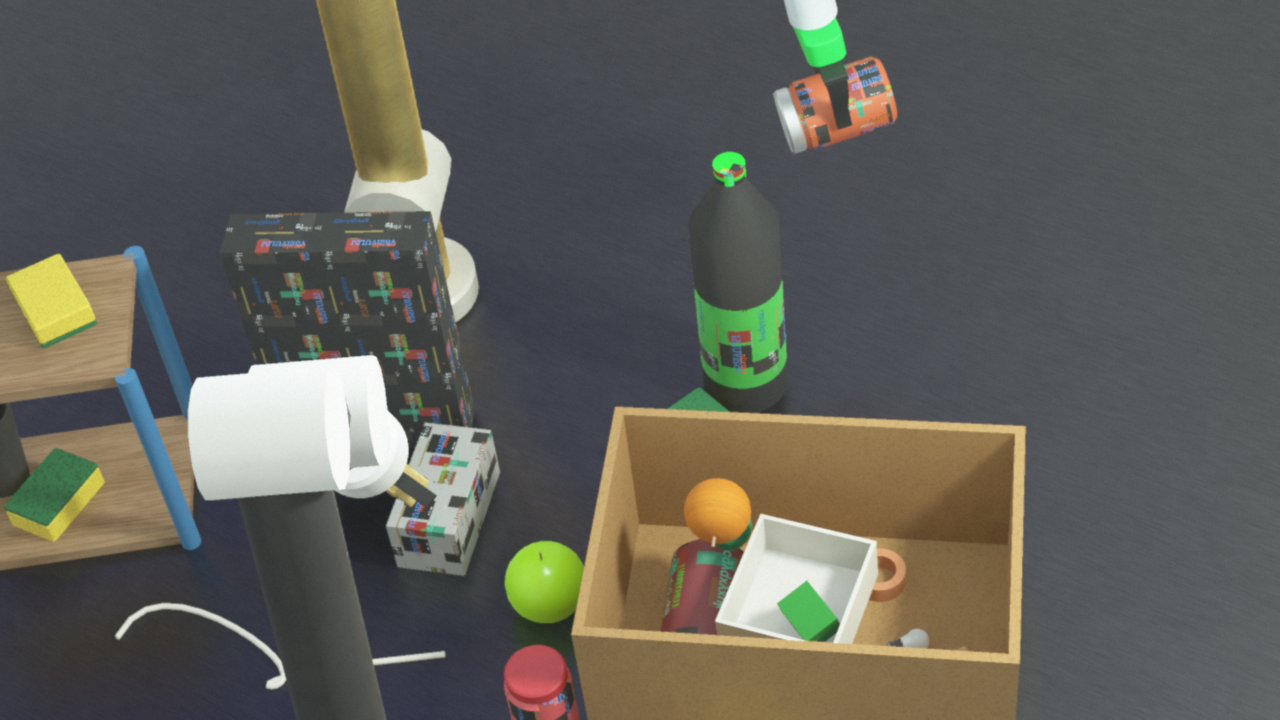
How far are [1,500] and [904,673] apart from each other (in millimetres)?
976

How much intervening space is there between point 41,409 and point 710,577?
31.40 inches

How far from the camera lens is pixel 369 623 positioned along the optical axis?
2076mm

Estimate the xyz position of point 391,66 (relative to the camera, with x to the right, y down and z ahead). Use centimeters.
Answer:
(-24.4, -28.8, 209.8)

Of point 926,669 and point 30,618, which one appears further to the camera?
point 30,618

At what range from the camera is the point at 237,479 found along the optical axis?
4.318 ft

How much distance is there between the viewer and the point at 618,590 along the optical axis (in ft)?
6.620

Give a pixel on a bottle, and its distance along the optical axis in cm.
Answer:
(738, 291), 208.0 cm

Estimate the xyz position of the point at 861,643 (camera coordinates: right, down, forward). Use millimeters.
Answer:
(208, 266, 2006)

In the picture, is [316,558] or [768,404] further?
[768,404]

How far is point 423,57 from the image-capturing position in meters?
2.653

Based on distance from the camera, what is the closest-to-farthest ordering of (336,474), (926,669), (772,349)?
1. (336,474)
2. (926,669)
3. (772,349)

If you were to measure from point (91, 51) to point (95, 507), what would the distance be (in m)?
0.772

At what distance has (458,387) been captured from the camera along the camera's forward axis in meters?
2.164

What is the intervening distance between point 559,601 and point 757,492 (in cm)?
21.9

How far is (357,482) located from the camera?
1601 millimetres

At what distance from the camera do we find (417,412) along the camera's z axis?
7.149 feet

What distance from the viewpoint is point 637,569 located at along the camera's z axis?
2087 mm
